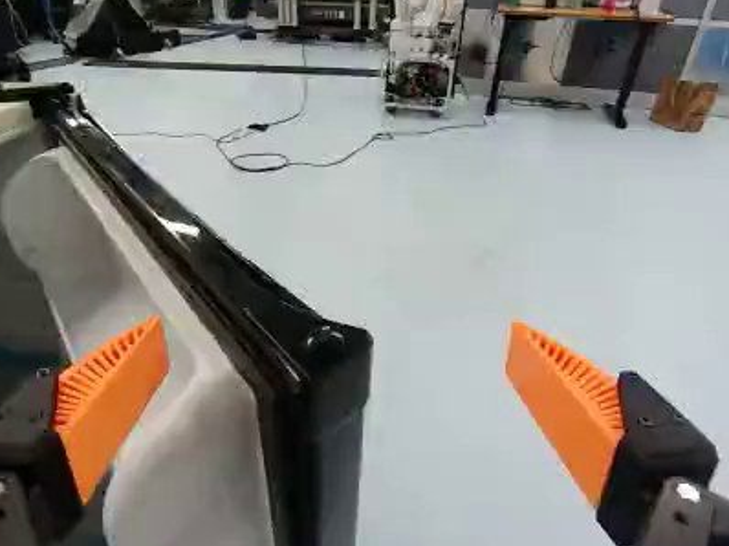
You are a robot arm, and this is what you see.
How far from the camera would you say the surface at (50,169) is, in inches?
roughly 15.2 in

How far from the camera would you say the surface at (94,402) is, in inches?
roughly 5.1 in

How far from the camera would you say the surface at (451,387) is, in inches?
roughly 46.4 in

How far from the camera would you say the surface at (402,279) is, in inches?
roughly 60.6 in

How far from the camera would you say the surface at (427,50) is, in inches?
roughly 115.0 in

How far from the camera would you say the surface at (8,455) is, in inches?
roughly 4.1 in

